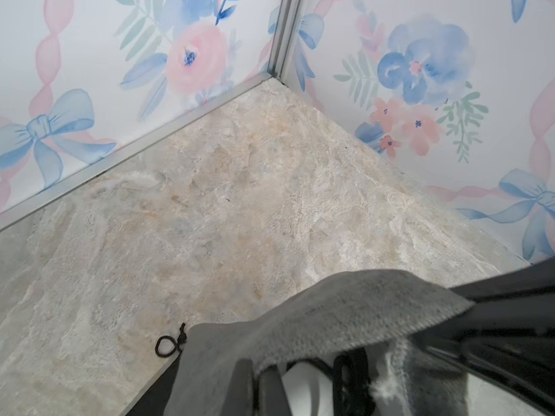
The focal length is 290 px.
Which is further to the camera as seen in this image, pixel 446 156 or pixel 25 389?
pixel 446 156

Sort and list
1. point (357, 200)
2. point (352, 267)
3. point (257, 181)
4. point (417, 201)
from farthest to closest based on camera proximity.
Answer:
point (417, 201) > point (357, 200) > point (257, 181) > point (352, 267)

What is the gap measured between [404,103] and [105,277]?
0.592 m

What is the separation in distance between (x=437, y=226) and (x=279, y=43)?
0.481 metres

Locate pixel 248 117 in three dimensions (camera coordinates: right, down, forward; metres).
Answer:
(-0.060, -0.168, 0.569)

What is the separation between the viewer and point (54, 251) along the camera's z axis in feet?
1.137

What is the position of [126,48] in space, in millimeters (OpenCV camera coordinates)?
(-211, -206, 383)

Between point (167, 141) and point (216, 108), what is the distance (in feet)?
0.412

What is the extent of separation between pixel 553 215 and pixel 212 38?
66.3cm

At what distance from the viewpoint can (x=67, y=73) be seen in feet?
1.114

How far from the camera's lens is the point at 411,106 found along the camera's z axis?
58.8 centimetres

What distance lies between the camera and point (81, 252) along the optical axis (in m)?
0.355

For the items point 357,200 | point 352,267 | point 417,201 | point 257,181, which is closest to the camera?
point 352,267

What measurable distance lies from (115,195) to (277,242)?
0.249 m

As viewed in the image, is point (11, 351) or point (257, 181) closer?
point (11, 351)

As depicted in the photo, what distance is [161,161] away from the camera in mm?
461

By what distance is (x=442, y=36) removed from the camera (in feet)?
1.629

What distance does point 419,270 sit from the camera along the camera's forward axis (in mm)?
480

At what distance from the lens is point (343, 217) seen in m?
0.495

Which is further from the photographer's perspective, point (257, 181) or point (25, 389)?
point (257, 181)

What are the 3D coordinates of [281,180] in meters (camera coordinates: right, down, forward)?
(0.005, -0.044, 0.504)

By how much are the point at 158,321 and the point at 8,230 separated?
22.6 centimetres

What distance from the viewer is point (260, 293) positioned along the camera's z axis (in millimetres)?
390
